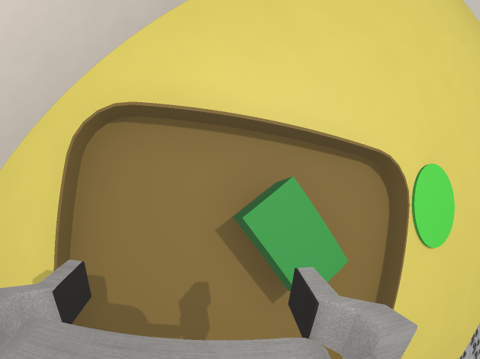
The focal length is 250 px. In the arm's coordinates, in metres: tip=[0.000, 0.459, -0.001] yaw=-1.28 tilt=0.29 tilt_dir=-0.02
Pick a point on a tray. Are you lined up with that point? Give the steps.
Tray: at (184, 230)
Spot straight below the gripper: (187, 253)
Offset right in the picture ≈ -0.003 m
Offset up in the picture ≈ 0.018 m
Picture right, in the arm's axes = (cos(yaw), sin(yaw)) = (cos(-1.28), sin(-1.28)) = (0.287, -0.958)
Picture up, in the arm's axes = (-sin(yaw), cos(yaw)) = (0.958, 0.287)
Move = offset right × picture right + offset up × picture up = -0.003 × (0.287, -0.958) + 0.018 × (0.958, 0.287) = (0.016, 0.008) m
Goal = tip + move = (0.000, 0.459) + (0.016, 0.008) = (0.016, 0.467) m
Length of the move = √(0.016² + 0.008²) = 0.018 m
Lined up (within 0.02 m)? 0.018 < 0.02, so yes
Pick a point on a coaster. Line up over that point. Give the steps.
Coaster: at (432, 206)
Spot straight below the gripper: (187, 253)
Offset right in the picture ≈ 0.276 m
Offset up in the picture ≈ 0.040 m
Picture right, in the arm's axes = (cos(yaw), sin(yaw)) = (cos(-1.28), sin(-1.28)) = (0.287, -0.958)
Picture up, in the arm's axes = (-sin(yaw), cos(yaw)) = (0.958, 0.287)
Move = offset right × picture right + offset up × picture up = 0.276 × (0.287, -0.958) + 0.040 × (0.958, 0.287) = (0.118, -0.253) m
Goal = tip + move = (0.000, 0.459) + (0.118, -0.253) = (0.118, 0.206) m
Length of the move = √(0.118² + (-0.253)²) = 0.279 m
Lined up before moving (within 0.02 m)? 0.279 ≥ 0.02, so no
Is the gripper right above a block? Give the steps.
Block: at (291, 232)
Spot straight below the gripper: (187, 253)
Offset right in the picture ≈ 0.066 m
Offset up in the picture ≈ 0.019 m
Picture right, in the arm's axes = (cos(yaw), sin(yaw)) = (cos(-1.28), sin(-1.28)) = (0.287, -0.958)
Picture up, in the arm's axes = (-sin(yaw), cos(yaw)) = (0.958, 0.287)
Move = offset right × picture right + offset up × picture up = 0.066 × (0.287, -0.958) + 0.019 × (0.958, 0.287) = (0.037, -0.058) m
Goal = tip + move = (0.000, 0.459) + (0.037, -0.058) = (0.037, 0.401) m
Length of the move = √(0.037² + (-0.058)²) = 0.069 m
Lined up (within 0.02 m)? 0.069 ≥ 0.02, so no
